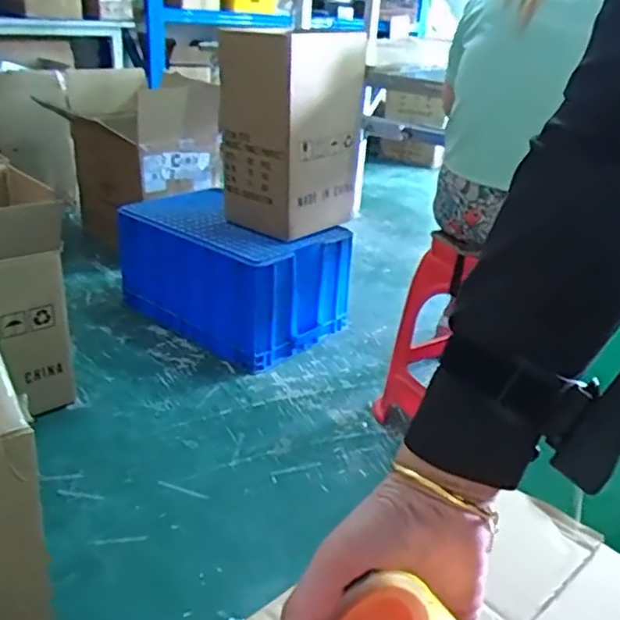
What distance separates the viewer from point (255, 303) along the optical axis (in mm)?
1678

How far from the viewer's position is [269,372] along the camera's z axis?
5.505 feet

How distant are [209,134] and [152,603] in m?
1.595

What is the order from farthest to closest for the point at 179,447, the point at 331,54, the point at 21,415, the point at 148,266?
the point at 148,266 → the point at 331,54 → the point at 179,447 → the point at 21,415

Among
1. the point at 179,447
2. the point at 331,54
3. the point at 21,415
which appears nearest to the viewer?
the point at 21,415

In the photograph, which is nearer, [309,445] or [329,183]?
[309,445]

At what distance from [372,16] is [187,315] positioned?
151.1cm

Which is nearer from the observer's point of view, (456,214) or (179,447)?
(456,214)

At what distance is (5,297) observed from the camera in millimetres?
1281

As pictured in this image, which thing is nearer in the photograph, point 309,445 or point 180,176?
point 309,445

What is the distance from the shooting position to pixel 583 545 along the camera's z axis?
1.611 feet

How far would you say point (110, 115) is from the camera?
8.459 feet

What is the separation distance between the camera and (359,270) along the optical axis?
239.1cm

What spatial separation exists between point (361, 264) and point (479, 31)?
1.385 meters

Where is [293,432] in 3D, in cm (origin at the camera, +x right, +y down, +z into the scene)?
(-3.8, 28.0, 143.6)

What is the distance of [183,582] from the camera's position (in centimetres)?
105.2

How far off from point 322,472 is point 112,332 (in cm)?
85.6

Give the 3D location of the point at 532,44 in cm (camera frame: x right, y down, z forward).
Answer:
(36.1, -43.3, 102.5)

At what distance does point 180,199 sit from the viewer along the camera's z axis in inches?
77.57

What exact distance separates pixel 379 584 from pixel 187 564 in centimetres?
84.9

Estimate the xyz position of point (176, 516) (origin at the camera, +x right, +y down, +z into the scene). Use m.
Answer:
(-0.252, 0.389, 1.187)

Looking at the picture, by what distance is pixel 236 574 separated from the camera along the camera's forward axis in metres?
1.074

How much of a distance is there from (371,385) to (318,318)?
27.8 centimetres
